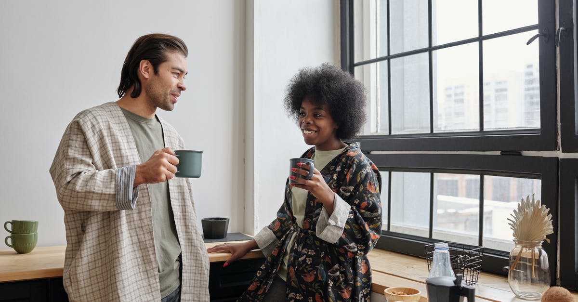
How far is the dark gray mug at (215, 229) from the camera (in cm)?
231.8
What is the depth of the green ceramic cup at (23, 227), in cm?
193.4
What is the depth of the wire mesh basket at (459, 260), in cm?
192.7
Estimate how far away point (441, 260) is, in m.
1.474
